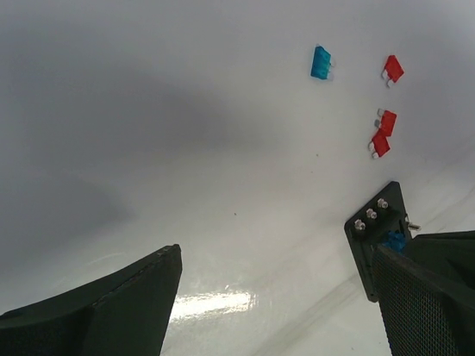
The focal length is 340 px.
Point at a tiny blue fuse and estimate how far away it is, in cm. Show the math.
Pixel: (322, 62)
Edge pixels: (321, 78), (325, 51)
Apparent size = √((325 - 321)² + (78 - 51)²) = 27 px
Real size ≈ 1.8 cm
Distance from the camera = focal length · real size / apparent size = 340 · 1.8 / 27 = 22.7 cm
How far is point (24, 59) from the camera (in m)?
0.13
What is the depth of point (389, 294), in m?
0.12
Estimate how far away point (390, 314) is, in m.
0.12
